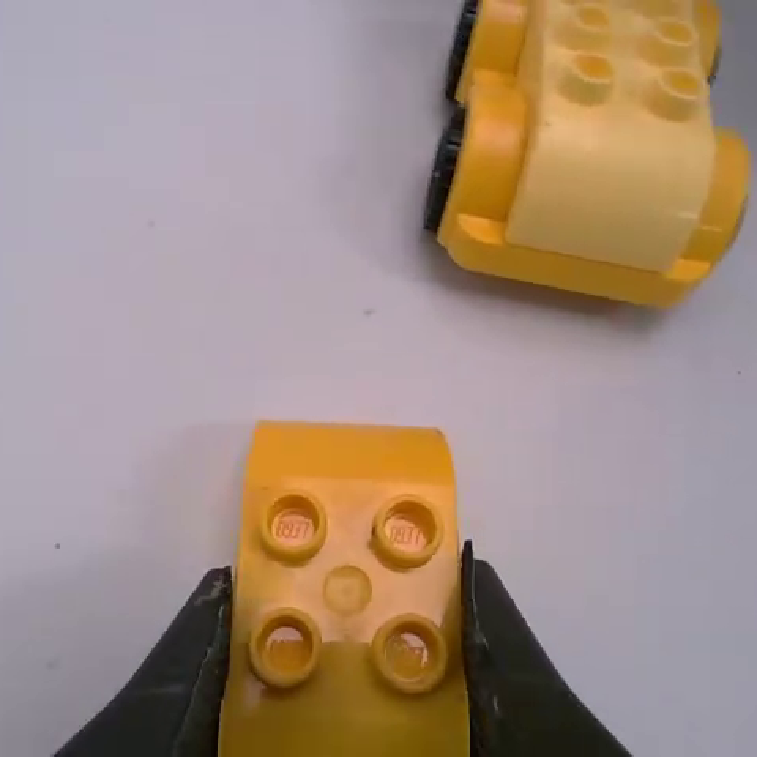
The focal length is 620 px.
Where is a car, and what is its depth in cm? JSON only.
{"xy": [603, 174], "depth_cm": 11.1}
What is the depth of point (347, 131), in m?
0.161
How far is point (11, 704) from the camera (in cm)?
9.6
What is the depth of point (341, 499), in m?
0.091
